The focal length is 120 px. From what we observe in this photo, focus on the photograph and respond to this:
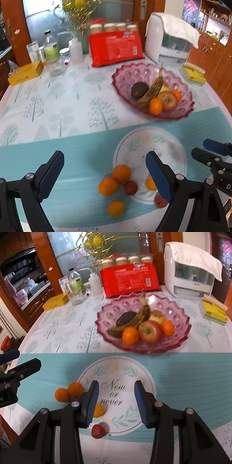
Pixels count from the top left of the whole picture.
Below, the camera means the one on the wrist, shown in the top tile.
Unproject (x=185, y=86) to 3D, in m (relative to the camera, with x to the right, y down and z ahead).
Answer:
(0.258, -0.111, 0.368)

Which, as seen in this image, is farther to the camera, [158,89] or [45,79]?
[45,79]

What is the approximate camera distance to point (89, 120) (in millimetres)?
322

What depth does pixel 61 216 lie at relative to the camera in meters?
0.162

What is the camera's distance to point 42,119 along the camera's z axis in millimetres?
311

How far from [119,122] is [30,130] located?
0.275 metres

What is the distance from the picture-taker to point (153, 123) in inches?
13.26

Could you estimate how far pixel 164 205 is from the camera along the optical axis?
0.582ft

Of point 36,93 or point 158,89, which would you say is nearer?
point 158,89

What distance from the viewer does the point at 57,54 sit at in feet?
1.561

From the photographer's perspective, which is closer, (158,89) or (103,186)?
(103,186)

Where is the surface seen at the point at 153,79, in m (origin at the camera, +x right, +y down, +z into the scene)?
(0.150, -0.144, 0.433)

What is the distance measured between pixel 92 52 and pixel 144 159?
0.456m

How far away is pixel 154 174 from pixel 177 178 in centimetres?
2.5

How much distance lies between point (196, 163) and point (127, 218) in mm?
240

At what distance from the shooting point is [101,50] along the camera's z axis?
446 mm

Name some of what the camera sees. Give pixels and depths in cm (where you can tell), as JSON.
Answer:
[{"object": "pink glass fruit bowl", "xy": [123, 80]}, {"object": "dark avocado", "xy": [139, 90], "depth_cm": 33.7}, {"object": "yellow box", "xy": [25, 72], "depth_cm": 40.7}]

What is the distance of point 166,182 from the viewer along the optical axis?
6.9cm
